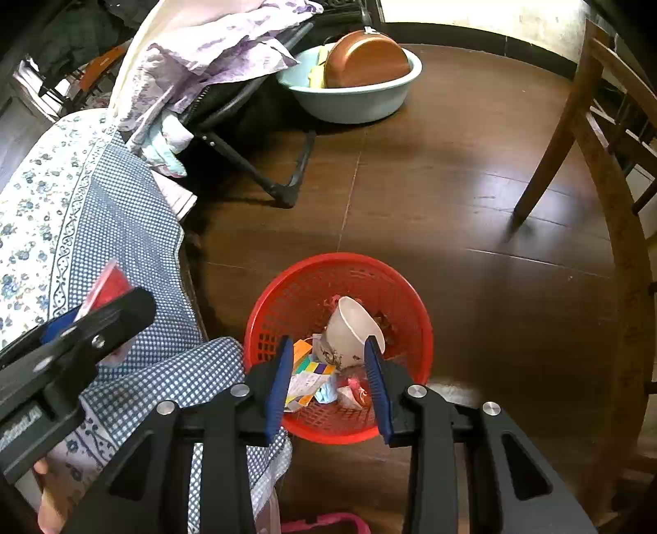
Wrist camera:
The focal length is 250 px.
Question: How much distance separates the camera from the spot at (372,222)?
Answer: 0.491 metres

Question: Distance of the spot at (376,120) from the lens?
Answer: 0.586 metres

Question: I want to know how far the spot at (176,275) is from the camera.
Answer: 0.380 metres

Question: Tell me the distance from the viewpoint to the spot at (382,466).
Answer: 0.340 metres

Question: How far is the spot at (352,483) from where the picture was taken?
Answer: 0.340 metres

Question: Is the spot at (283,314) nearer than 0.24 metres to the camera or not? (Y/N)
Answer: N

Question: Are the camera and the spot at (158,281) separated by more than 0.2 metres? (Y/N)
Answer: Y

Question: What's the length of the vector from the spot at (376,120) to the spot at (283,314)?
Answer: 0.578 metres

